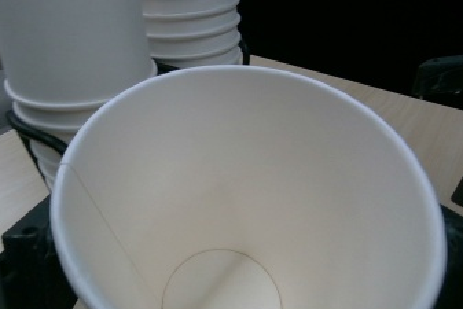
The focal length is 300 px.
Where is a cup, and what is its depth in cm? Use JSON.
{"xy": [242, 191], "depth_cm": 11.8}
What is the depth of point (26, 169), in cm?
33.3
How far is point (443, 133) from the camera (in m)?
0.362
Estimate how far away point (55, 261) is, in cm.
7.1
